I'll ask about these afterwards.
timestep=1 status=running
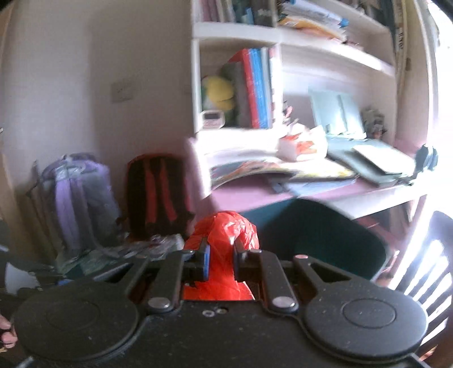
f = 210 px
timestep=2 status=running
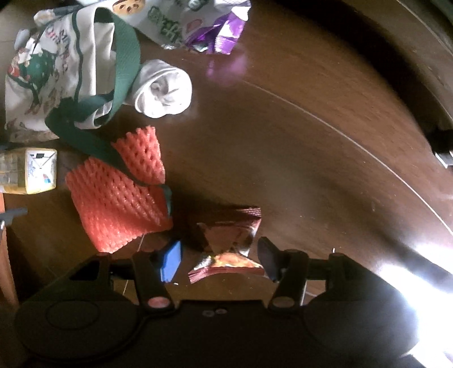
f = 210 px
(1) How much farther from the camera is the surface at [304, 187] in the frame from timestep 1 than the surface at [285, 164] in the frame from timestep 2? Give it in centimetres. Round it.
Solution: 25
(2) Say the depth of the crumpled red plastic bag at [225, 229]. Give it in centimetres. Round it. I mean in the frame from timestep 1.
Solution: 13
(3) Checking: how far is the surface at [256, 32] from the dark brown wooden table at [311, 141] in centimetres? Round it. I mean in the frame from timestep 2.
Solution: 12
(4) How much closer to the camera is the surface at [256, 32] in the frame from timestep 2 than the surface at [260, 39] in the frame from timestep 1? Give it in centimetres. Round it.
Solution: 40
